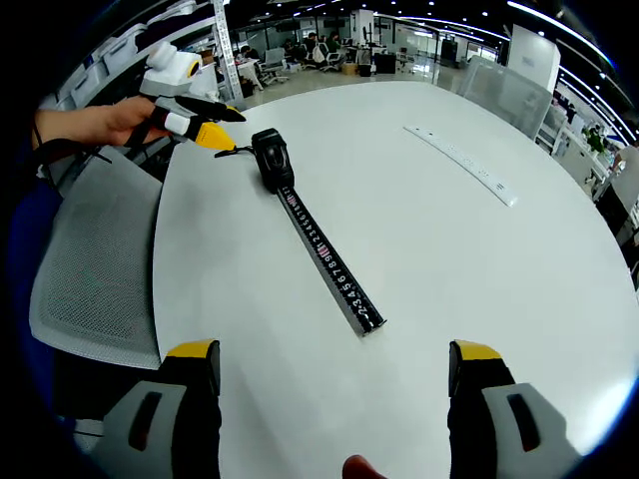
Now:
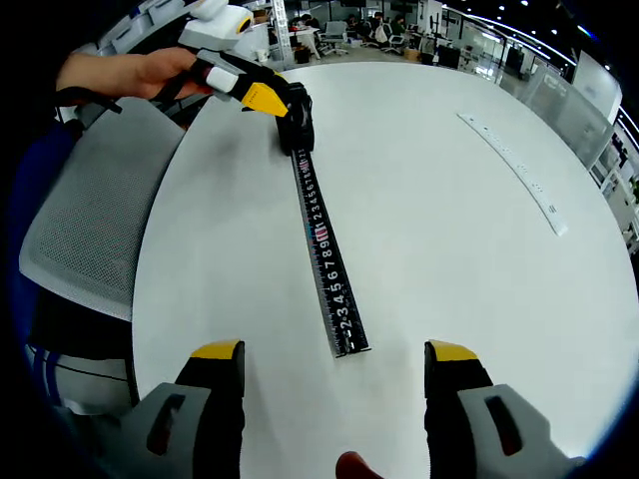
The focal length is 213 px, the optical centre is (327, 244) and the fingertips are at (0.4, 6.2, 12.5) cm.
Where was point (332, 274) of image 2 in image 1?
[341, 278]
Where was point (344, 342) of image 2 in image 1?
[366, 323]
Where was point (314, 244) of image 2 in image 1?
[319, 260]
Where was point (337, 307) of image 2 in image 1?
[352, 300]
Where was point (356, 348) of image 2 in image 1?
[375, 325]
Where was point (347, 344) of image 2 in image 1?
[368, 324]
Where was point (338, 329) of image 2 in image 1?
[358, 316]
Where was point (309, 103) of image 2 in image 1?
[284, 146]
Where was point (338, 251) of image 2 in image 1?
[341, 261]
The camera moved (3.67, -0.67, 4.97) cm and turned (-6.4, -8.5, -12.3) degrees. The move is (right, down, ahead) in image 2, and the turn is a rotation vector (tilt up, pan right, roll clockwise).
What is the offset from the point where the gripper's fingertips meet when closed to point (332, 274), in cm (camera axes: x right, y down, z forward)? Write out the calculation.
In image 1: (341, 278)
Lens distortion: small
Without the rotation = (341, 278) rotated by (6.4, 8.5, 12.3) degrees = (368, 260)
Parallax in x = 368 − 332 = 36 px
Pixels from centre = 368 − 327 = 41 px
Depth = (focal length × move right − pixels from centre × move ahead) / parallax = (213 × 3.67 − 41 × 4.97) / 36 = (781.71 − 203.77) / 36 = 577.94 / 36 = 16.1 cm
Right of the camera = (x − centre x) × depth / focal length = (332 − 327) × 16.1 / 213 = 0.4 cm
Down from the camera = (y − centre y) × depth / focal length = (274 − 244) × 16.1 / 213 = 2.3 cm
From the fingertips = (right, down, depth) − fingertips = (0.4, 2.3, 16.1) − (0.4, 6.2, 12.5) = (0.0, -3.9, 3.6) cm
Between the fingers? no
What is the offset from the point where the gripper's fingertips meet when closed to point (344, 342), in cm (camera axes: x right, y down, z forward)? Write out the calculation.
In image 1: (366, 323)
Lens distortion: small
Without the rotation = (366, 323) rotated by (6.4, 8.5, 12.3) degrees = (382, 309)
Parallax in x = 382 − 344 = 38 px
Pixels from centre = 382 − 327 = 55 px
Depth = (focal length × move right − pixels from centre × move ahead) / parallax = (213 × 3.67 − 55 × 4.97) / 38 = (781.71 − 273.35) / 38 = 508.36 / 38 = 13.4 cm
Right of the camera ≈ 1.2 cm
Down from the camera ≈ 6.7 cm
From the fingertips = (right, down, depth) − fingertips = (1.2, 6.7, 13.4) − (0.4, 6.2, 12.5) = (0.8, 0.5, 0.9) cm
Between the fingers? maybe
